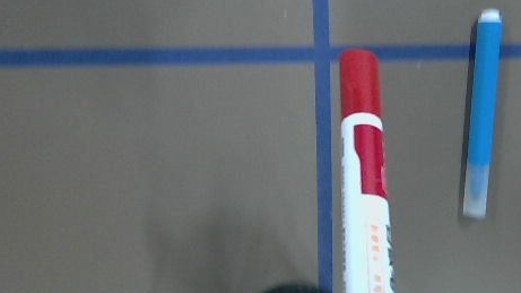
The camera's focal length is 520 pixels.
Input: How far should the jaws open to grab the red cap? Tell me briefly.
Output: About 0.5in, judging by the image.
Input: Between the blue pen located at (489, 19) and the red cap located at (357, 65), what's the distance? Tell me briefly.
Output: The distance is about 7.7in.
